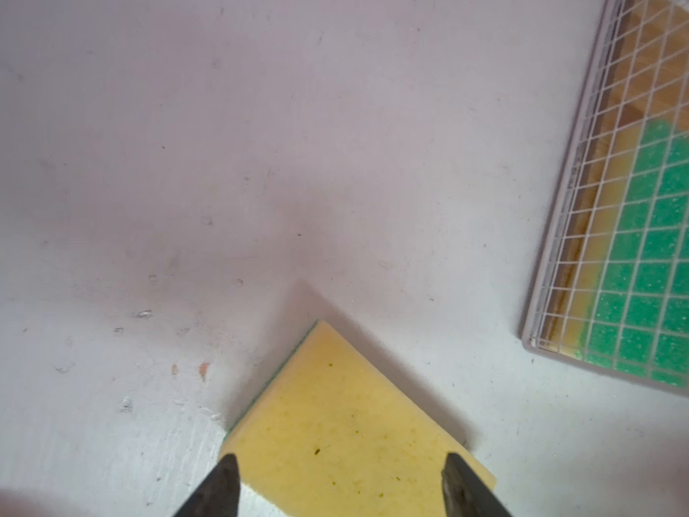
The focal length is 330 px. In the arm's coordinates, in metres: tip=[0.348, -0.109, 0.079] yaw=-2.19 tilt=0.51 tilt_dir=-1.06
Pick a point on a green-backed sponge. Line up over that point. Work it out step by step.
Green-backed sponge: pixel (340, 457)
Where the gripper would land: (315, 413)
Error right in the picture ≈ 0.011 m
Error up in the picture ≈ -0.020 m
Picture right, in the arm's axes = (cos(yaw), sin(yaw)) = (cos(-2.19), sin(-2.19)) = (-0.580, -0.814)
Picture up, in the arm's axes = (-sin(yaw), cos(yaw)) = (0.814, -0.580)
Move = error right × picture right + error up × picture up = 0.011 × (-0.580, -0.814) + (-0.020) × (0.814, -0.580) = (-0.023, 0.003) m
New position = tip + move = (0.348, -0.109) + (-0.023, 0.003) = (0.325, -0.106) m
Distance to move = √((-0.023)² + 0.003²) = 0.023 m
Lined up before moving (within 0.02 m)? 0.023 ≥ 0.02, so no
